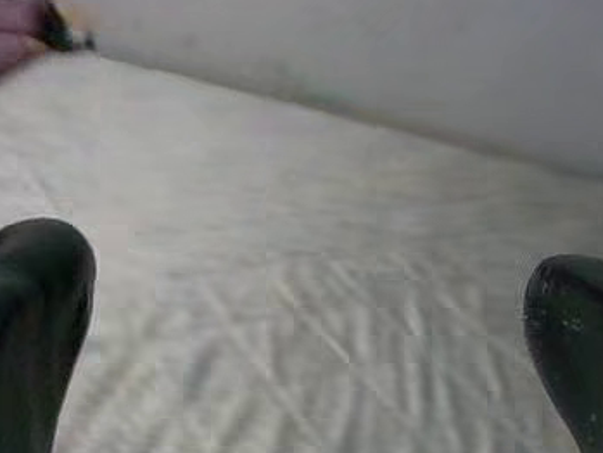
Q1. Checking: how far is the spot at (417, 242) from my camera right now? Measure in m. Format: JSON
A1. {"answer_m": 0.987}

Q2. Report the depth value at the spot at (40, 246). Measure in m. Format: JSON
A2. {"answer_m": 0.089}

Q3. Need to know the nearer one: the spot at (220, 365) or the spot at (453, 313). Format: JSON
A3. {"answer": "spot at (220, 365)"}

